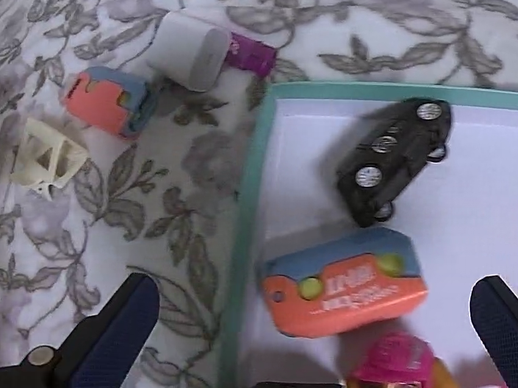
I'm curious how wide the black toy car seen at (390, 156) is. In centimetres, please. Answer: 3 centimeters
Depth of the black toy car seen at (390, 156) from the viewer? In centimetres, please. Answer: It's 17 centimeters away.
